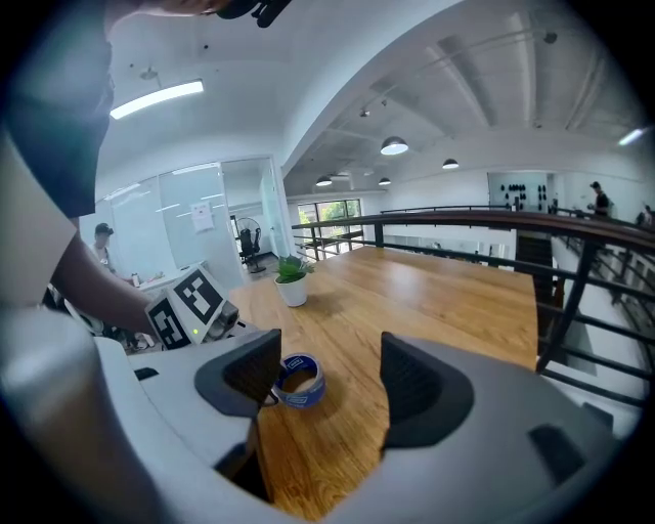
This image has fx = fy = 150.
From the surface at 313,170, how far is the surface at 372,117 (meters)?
2.808
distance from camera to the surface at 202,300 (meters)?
0.144
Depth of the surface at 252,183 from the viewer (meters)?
3.507
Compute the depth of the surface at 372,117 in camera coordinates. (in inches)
116.5
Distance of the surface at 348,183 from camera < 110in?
No.
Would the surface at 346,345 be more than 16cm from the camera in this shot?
Yes.
